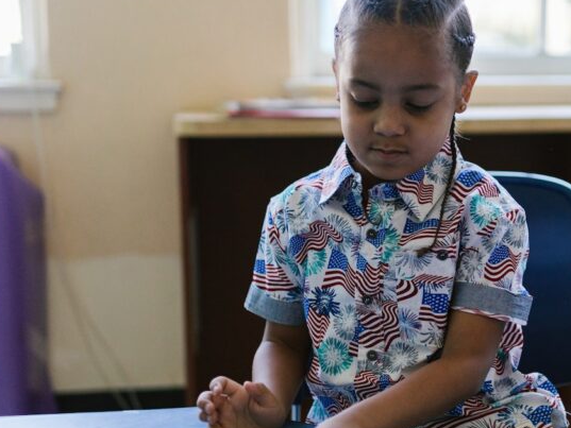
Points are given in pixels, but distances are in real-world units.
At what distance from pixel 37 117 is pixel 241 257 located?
60 cm

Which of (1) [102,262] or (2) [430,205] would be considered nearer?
(2) [430,205]

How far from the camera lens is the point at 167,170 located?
2.41m

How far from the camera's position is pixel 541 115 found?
2.11 metres

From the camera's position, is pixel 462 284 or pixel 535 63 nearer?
pixel 462 284

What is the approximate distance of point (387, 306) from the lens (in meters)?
1.05

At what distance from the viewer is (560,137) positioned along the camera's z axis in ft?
7.74

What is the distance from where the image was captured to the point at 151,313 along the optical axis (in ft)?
8.15

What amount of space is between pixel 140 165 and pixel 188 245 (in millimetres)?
359

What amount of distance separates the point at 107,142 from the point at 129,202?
6.1 inches

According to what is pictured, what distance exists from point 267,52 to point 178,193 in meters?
0.42

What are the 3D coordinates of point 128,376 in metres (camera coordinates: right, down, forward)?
(-0.41, 0.42, 2.49)

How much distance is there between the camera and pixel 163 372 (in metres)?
2.50

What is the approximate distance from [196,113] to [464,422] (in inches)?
56.7

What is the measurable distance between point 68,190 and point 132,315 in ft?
1.17

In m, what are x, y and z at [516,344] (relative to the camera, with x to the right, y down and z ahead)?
(0.27, 0.15, 1.09)

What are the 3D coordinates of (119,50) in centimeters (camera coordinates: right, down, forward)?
(-40, -40, 236)

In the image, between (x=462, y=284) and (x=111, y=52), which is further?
(x=111, y=52)

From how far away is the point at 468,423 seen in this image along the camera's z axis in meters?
1.06

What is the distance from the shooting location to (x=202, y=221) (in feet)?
7.94

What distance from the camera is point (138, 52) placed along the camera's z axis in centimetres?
237
